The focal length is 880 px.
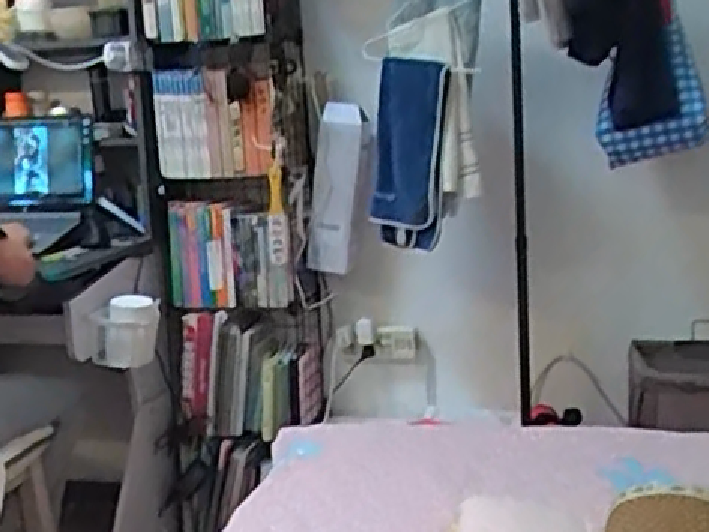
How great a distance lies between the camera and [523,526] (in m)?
0.81

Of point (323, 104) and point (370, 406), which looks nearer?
point (323, 104)

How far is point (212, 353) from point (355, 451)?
634 mm

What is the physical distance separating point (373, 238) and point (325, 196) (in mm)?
141

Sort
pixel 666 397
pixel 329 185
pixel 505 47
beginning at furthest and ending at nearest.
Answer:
1. pixel 329 185
2. pixel 666 397
3. pixel 505 47

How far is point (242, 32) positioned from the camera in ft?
5.99

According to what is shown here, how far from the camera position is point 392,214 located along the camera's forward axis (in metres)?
1.72

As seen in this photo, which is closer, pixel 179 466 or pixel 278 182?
pixel 278 182

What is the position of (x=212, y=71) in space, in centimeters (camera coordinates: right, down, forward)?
(-30.0, -41.1, 185.6)

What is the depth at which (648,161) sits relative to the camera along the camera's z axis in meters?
1.58

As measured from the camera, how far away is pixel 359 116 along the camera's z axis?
1824 millimetres

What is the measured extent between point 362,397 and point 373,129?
0.66 metres

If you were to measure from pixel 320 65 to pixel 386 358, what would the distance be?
0.69 meters

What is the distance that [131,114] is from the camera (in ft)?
6.40

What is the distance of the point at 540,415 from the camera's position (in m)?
1.77

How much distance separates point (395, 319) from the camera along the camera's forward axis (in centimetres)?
202.1

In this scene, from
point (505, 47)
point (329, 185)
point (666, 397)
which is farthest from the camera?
point (329, 185)

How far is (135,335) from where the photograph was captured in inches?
68.95

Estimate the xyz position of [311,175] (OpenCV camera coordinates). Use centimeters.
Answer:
(-9.5, -20.2, 195.4)

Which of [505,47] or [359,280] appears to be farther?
[359,280]

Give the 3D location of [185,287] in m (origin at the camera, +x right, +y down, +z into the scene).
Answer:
(-0.383, 0.049, 1.991)

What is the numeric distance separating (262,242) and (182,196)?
21.4cm

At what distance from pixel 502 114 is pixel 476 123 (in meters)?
0.05
